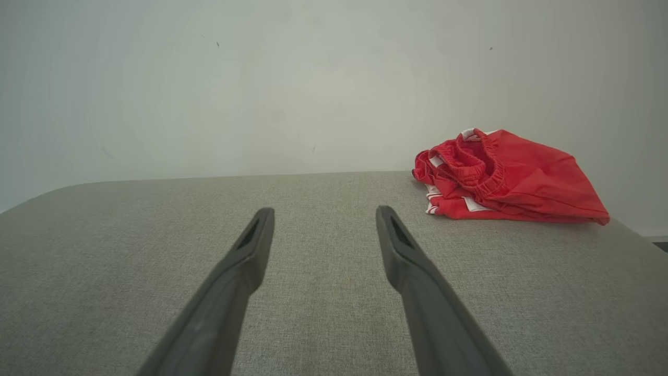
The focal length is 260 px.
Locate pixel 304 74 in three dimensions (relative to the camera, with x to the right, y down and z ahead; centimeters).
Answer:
(-6.4, -27.7, 53.5)

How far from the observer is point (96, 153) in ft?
2.052

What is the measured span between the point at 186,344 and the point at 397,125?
0.584 meters

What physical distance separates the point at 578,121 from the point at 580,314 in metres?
0.548

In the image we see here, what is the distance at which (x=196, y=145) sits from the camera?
0.611 m

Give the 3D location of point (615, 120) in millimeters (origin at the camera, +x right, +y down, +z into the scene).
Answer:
(608, -188, 527)

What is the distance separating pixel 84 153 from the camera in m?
0.625

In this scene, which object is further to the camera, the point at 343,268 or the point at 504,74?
the point at 504,74

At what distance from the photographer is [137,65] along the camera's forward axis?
0.534m

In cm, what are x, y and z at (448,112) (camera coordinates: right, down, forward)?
(24.4, -20.7, 55.3)

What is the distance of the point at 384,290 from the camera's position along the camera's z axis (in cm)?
22.3

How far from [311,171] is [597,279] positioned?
0.527 m

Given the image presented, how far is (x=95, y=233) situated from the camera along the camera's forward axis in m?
0.298

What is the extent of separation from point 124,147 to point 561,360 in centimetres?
84.7

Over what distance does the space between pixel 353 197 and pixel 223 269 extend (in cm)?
29.8

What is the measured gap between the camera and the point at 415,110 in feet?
1.820

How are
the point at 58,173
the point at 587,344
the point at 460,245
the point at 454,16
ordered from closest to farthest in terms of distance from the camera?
the point at 587,344
the point at 460,245
the point at 454,16
the point at 58,173

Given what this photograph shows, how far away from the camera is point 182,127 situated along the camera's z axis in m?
0.593

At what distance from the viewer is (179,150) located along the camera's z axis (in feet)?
2.029

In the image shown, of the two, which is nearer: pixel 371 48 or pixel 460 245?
pixel 460 245

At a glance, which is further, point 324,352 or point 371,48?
point 371,48

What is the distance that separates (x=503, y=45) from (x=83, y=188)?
79.9 centimetres

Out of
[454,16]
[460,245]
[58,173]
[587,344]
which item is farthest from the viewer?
[58,173]
